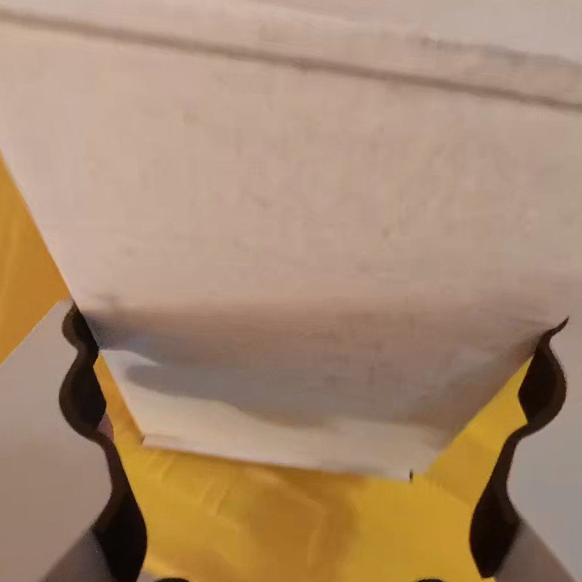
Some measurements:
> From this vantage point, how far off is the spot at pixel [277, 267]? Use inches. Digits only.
3.8
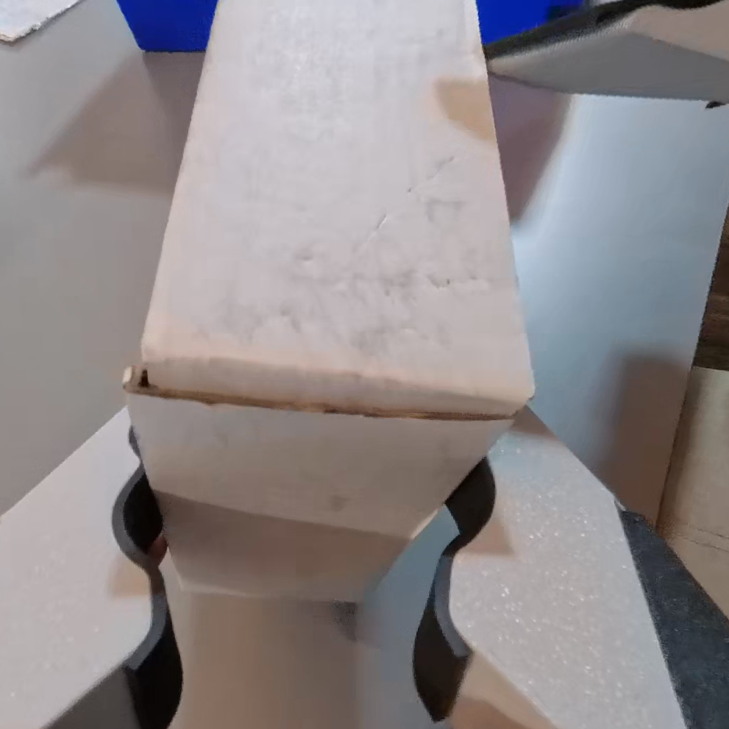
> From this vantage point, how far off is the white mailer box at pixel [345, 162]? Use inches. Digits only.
3.9
